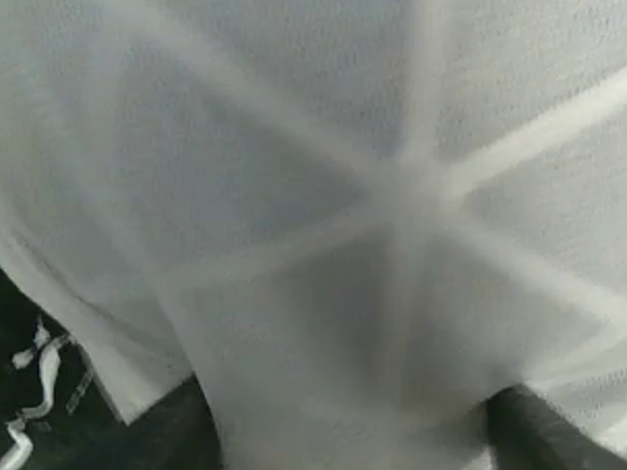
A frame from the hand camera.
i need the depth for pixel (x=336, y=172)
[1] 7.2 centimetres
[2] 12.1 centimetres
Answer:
2
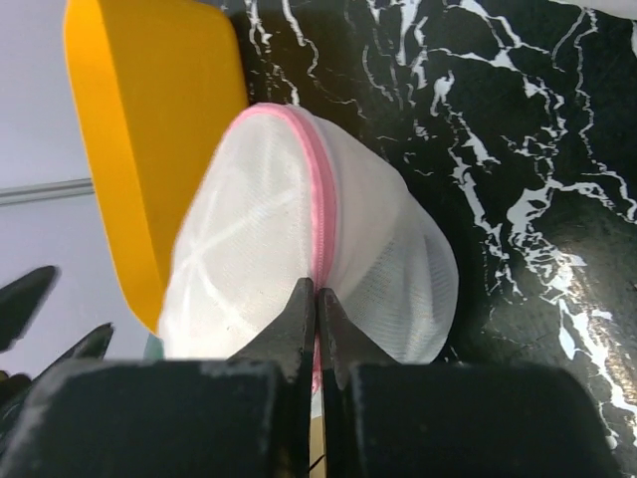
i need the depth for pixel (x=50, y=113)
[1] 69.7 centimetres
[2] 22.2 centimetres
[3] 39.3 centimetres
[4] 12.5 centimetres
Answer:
1
